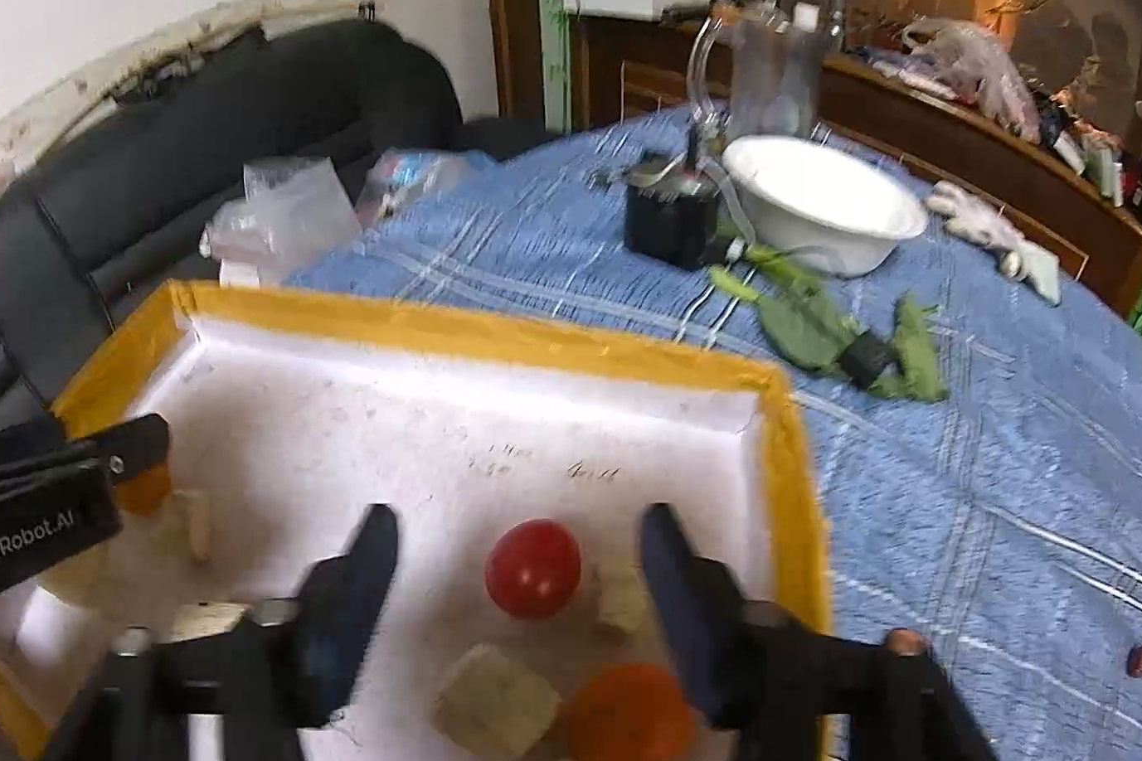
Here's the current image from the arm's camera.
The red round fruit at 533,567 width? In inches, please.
1.1 inches
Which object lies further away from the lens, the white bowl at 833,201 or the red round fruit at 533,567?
The white bowl
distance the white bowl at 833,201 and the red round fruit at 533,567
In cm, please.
34.8 centimeters
